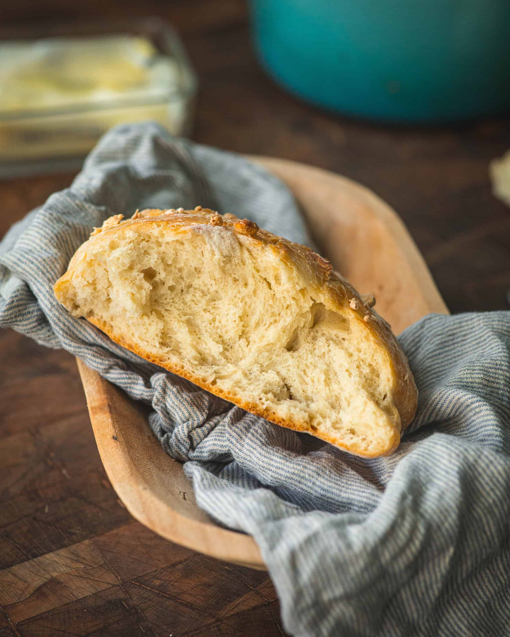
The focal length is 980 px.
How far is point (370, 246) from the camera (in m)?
0.565
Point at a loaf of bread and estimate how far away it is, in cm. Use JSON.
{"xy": [245, 323], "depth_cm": 44.9}
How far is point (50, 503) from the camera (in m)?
0.476
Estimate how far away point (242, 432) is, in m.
0.437
